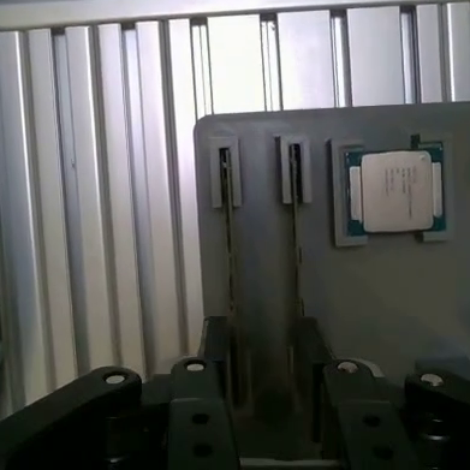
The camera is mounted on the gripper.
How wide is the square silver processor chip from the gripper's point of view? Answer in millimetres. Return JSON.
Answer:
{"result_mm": 44}
